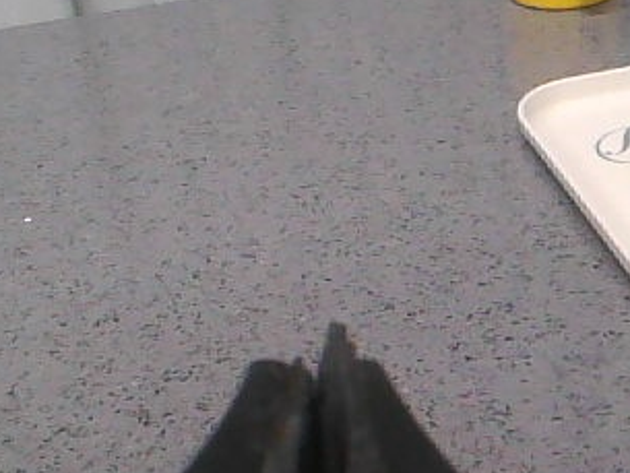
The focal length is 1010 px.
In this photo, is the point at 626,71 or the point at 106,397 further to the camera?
the point at 626,71

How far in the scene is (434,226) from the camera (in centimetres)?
43.1

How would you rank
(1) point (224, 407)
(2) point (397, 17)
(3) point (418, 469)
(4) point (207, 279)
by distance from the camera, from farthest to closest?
(2) point (397, 17) → (4) point (207, 279) → (1) point (224, 407) → (3) point (418, 469)

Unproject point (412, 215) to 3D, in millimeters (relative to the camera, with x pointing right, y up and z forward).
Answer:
(42, 9, 440)

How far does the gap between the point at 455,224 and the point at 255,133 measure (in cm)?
14.3

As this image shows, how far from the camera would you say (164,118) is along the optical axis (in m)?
0.558

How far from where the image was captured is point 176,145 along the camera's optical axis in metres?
0.527

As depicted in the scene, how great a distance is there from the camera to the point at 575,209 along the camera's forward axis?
42.8cm

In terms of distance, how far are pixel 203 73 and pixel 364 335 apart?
11.06 inches

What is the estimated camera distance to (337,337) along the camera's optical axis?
131 mm

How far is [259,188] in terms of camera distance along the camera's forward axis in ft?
1.566

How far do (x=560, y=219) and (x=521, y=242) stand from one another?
24 millimetres

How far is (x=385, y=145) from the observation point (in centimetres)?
49.8

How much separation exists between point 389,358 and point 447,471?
0.270 m

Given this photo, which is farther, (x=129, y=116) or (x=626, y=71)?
(x=129, y=116)

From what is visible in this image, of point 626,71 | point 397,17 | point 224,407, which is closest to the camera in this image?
point 224,407

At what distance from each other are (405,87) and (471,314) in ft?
0.689

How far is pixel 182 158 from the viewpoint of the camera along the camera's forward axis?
0.514m

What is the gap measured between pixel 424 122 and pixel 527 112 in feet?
0.174

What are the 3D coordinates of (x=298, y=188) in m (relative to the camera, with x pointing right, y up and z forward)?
(-0.008, 0.022, 0.473)

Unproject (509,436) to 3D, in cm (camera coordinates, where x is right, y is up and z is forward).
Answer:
(6.1, -6.3, 32.2)

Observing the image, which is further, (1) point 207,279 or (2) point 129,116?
(2) point 129,116

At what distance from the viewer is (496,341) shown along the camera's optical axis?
36.2 centimetres
